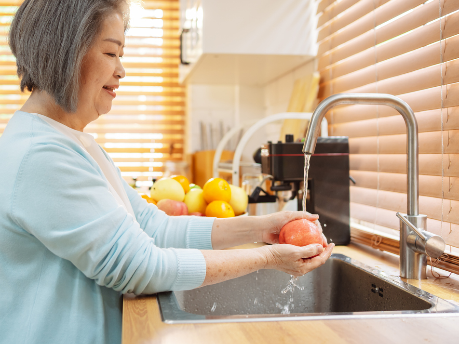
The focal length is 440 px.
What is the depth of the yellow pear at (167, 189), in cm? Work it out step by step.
Edges: (150, 190), (184, 191)
Real span ≈ 11.3 cm
Apparent span = sqrt((184 - 150)^2 + (191 - 190)^2) = 34 px
Distance from the camera = focal length * real span / apparent span = 440 * 11.3 / 34 = 146.2 cm
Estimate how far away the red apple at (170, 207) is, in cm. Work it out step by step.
Edges: (156, 204), (188, 211)
Real span ≈ 10.2 cm
Apparent span = sqrt((188 - 156)^2 + (211 - 204)^2) = 33 px
Distance from the camera = focal length * real span / apparent span = 440 * 10.2 / 33 = 136.0 cm
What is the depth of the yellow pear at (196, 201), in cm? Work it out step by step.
Edges: (194, 188), (194, 212)
Real span ≈ 7.8 cm
Apparent span = 212 - 188 = 24 px
Distance from the camera = focal length * real span / apparent span = 440 * 7.8 / 24 = 143.0 cm
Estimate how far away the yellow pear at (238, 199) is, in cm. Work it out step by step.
Edges: (238, 186), (237, 215)
Real span ≈ 9.5 cm
Apparent span = sqrt((238 - 237)^2 + (215 - 186)^2) = 29 px
Distance from the camera = focal length * real span / apparent span = 440 * 9.5 / 29 = 144.1 cm
